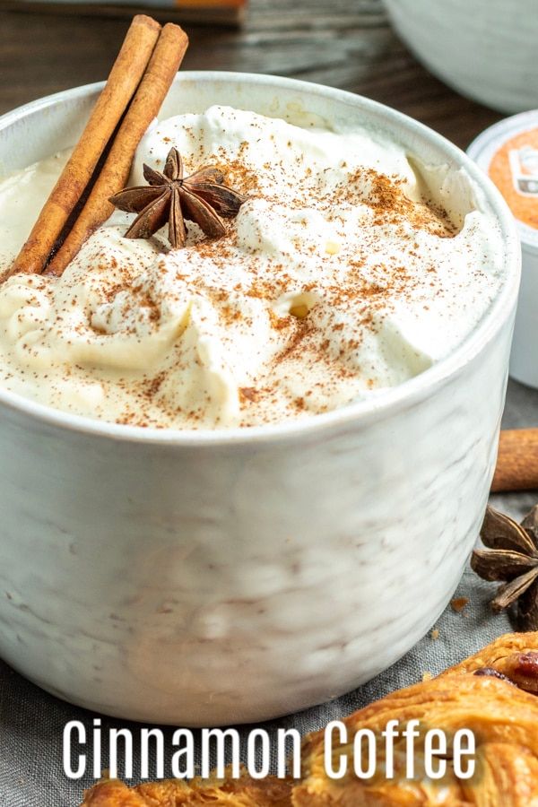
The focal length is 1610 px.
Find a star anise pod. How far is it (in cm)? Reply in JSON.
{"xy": [178, 202], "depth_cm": 30.9}
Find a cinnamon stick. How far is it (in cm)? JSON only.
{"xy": [90, 143], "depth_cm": 33.1}
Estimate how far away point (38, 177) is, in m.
0.34
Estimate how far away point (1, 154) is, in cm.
33.0
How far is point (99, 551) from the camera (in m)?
0.28
